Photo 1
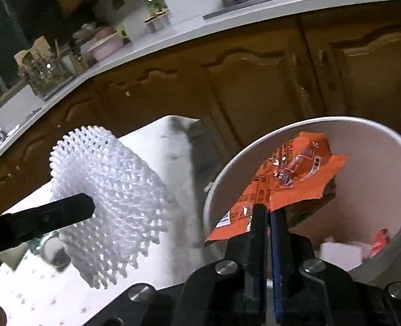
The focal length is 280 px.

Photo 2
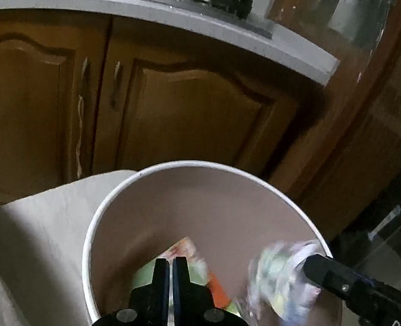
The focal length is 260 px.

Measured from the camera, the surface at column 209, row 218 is 273 millimetres away.
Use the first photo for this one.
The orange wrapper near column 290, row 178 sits 132 millimetres from the camera.
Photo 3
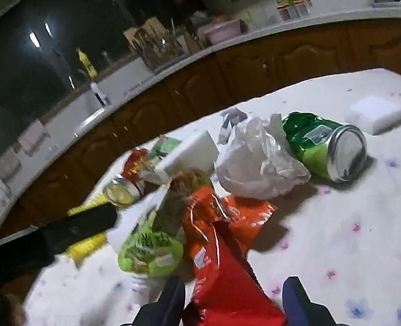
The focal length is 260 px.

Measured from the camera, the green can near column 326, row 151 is 194 millimetres away.
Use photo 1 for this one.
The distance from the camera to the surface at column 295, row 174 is 132 millimetres.
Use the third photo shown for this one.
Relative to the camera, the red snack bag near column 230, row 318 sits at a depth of 93 millimetres.
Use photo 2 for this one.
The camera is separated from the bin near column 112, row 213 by 174 millimetres.
